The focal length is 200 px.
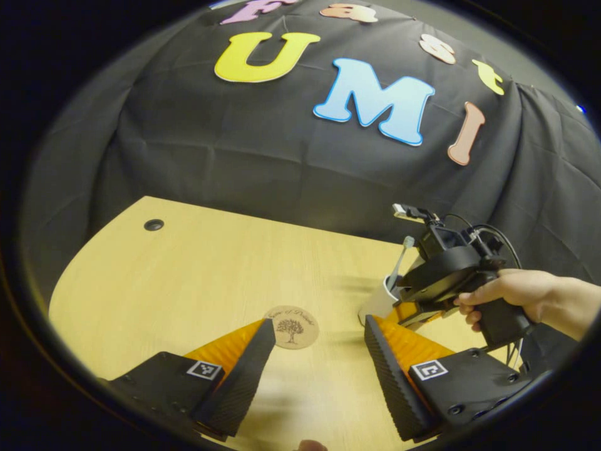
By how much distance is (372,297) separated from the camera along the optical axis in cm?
34.9

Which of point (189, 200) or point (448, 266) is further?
point (189, 200)

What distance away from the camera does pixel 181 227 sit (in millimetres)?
516

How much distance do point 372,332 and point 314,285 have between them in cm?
34.6

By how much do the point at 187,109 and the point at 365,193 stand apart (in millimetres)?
803

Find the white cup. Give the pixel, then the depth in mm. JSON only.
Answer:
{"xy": [380, 300], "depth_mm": 322}

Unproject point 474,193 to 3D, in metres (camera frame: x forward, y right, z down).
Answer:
(0.701, 0.844, -0.192)

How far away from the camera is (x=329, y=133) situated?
25.03 inches

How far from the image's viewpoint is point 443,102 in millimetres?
517

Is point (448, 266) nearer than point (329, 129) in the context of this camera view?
Yes

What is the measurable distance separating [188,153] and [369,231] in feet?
2.711

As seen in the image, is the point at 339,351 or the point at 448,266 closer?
the point at 448,266

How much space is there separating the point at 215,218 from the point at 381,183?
0.622 metres

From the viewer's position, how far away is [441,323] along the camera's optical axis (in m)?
0.376

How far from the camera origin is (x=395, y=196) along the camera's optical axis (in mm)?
746

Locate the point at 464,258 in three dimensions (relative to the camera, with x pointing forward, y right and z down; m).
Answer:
(0.157, 0.172, 0.038)

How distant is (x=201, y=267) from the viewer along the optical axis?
405 millimetres

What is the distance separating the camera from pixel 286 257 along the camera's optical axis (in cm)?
52.0
